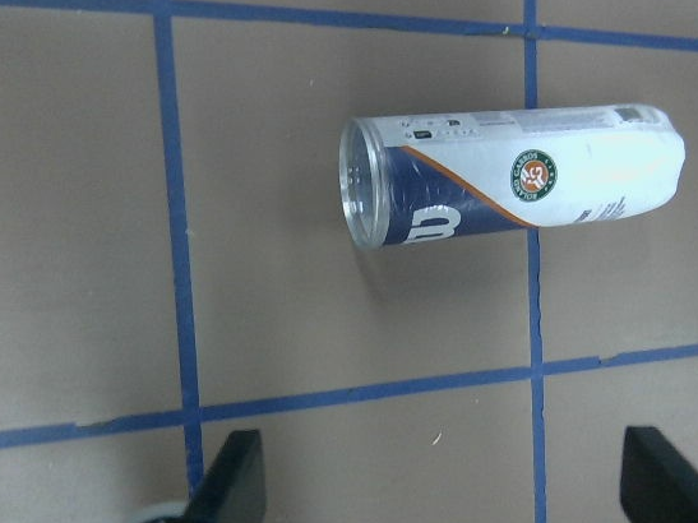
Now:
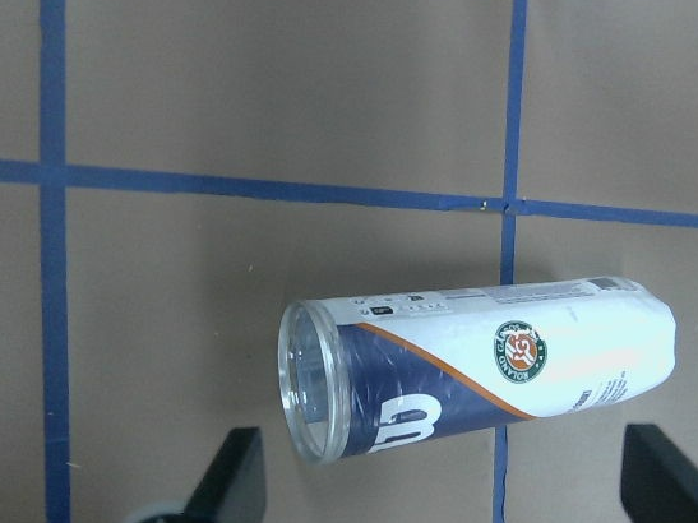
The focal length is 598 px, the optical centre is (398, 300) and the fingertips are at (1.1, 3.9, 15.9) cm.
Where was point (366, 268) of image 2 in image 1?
[409, 88]
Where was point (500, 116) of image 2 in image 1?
out of view
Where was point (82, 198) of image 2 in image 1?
[184, 26]
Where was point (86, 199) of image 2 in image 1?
[187, 27]
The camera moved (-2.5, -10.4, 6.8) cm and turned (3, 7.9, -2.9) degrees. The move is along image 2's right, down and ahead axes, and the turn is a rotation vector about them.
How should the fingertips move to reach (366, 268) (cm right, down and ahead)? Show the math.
Same point in image 1: (409, 88)
Lens distortion: small
Without the rotation = (409, 88) rotated by (-3, -7.9, 2.9) degrees = (337, 120)
Disparity in y = 120 - 268 = -148 px
Pixels from centre = 120 - 300 = -180 px
Depth = (focal length * move down - pixels from centre * move ahead) / disparity = (598 * (-10.4) - (-180) * 6.8) / (-148) = (-6219.2 - (-1224)) / (-148) = -4995.2 / (-148) = 33.8 cm
Right of the camera = (x - centre x) * depth / focal length = (366 - 398) * 33.8 / 598 = -1.8 cm
Down from the camera = (y - centre y) * depth / focal length = (268 - 300) * 33.8 / 598 = -1.8 cm
From the fingertips = (right, down, depth) - fingertips = (-1.8, -1.8, 33.8) - (1.1, 3.9, 15.9) = (-2.9, -5.7, 17.9) cm
Is that point where the fingertips would close? no
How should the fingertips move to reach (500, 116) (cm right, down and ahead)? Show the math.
Same point in image 1: out of view, so can't triangulate
Estimated depth ≈ 36.4 cm
Right of the camera = (x - centre x) * depth / focal length = (500 - 398) * 36.4 / 598 = 6.2 cm
Down from the camera = (y - centre y) * depth / focal length = (116 - 300) * 36.4 / 598 = -11.2 cm
From the fingertips = (right, down, depth) - fingertips = (6.2, -11.2, 36.4) - (1.1, 3.9, 15.9) = (5.1, -15.1, 20.5) cm
Is that point where the fingertips would close? no
